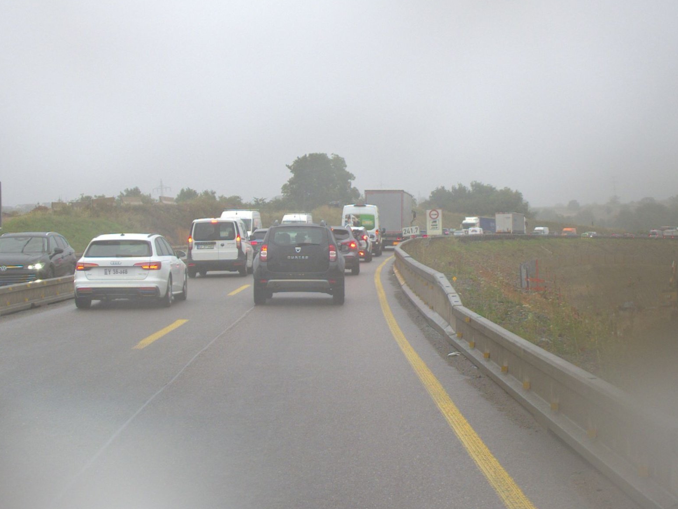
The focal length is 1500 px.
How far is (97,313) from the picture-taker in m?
27.0

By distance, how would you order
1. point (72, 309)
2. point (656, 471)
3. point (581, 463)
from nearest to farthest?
1. point (656, 471)
2. point (581, 463)
3. point (72, 309)

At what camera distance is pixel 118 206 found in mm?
27117

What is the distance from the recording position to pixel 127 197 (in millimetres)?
27131

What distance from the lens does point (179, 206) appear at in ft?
89.2

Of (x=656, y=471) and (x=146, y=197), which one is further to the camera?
(x=146, y=197)

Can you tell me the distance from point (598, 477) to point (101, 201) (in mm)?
19862

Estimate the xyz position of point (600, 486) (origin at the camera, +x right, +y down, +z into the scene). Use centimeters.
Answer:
(141, 124, 809)

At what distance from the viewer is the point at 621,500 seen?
8.24 m

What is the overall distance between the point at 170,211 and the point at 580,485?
62.1ft

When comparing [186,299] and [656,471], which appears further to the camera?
[186,299]

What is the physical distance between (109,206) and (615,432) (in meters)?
18.8

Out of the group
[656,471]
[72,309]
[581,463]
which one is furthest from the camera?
[72,309]

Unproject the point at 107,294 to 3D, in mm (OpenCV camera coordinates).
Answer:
(-4206, 719, 27062)

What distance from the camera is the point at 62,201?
27.0 m

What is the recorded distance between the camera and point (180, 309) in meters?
27.6

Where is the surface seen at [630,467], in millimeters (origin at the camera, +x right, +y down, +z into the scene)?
(1564, 1133, 8055)

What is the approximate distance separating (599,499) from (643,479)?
533 mm

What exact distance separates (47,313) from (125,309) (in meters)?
1.41

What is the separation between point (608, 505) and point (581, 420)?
55.8 inches

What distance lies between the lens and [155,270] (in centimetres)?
2712

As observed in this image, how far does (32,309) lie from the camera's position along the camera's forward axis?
27.3m
